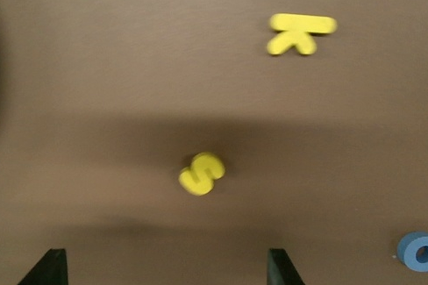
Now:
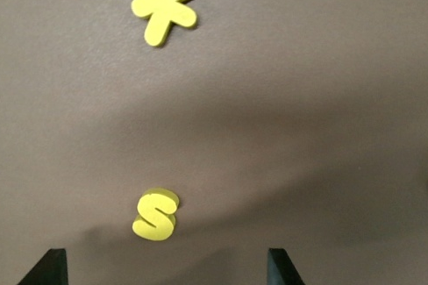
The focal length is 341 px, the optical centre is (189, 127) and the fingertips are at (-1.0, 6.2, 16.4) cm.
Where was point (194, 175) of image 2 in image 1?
[244, 159]
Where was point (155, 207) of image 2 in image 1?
[207, 168]
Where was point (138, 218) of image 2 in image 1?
[187, 170]
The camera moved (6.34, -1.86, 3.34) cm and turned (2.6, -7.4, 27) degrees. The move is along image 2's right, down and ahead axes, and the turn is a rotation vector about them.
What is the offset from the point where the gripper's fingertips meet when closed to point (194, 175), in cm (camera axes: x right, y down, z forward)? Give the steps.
Same point in image 1: (244, 159)
Lens distortion: small
With the camera's turn undone = (244, 159) rotated by (-2.6, 7.4, -27) degrees = (302, 135)
Parallax in x = 302 − 194 = 108 px
Pixels from centre = 302 − 189 = 113 px
Depth = (focal length × move right − pixels from centre × move ahead) ÷ parallax = (341 × 6.34 − 113 × 3.34) ÷ 108 = (2161.94 − 377.42) ÷ 108 = 1784.52 ÷ 108 = 16.5 cm
Right of the camera = (x − centre x) × depth ÷ focal length = (194 − 189) × 16.5 ÷ 341 = 0.2 cm
Down from the camera = (y − centre y) × depth ÷ focal length = (175 − 127) × 16.5 ÷ 341 = 2.3 cm
From the fingertips = (right, down, depth) − fingertips = (0.2, 2.3, 16.5) − (-1.0, 6.2, 16.4) = (1.2, -3.9, 0.1) cm
If I closed now, would that point be between the fingertips? no
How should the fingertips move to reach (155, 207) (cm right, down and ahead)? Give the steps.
Same point in image 1: (207, 168)
Lens distortion: small
With the camera's turn undone = (207, 168) rotated by (-2.6, 7.4, -27) degrees = (271, 161)
Parallax in x = 271 − 155 = 116 px
Pixels from centre = 271 − 189 = 82 px
Depth = (focal length × move right − pixels from centre × move ahead) ÷ parallax = (341 × 6.34 − 82 × 3.34) ÷ 116 = (2161.94 − 273.88) ÷ 116 = 1888.06 ÷ 116 = 16.3 cm
Right of the camera = (x − centre x) × depth ÷ focal length = (155 − 189) × 16.3 ÷ 341 = -1.6 cm
Down from the camera = (y − centre y) × depth ÷ focal length = (207 − 127) × 16.3 ÷ 341 = 3.8 cm
From the fingertips = (right, down, depth) − fingertips = (-1.6, 3.8, 16.3) − (-1.0, 6.2, 16.4) = (-0.6, -2.4, -0.1) cm
If I closed now, would that point be between the fingertips? no
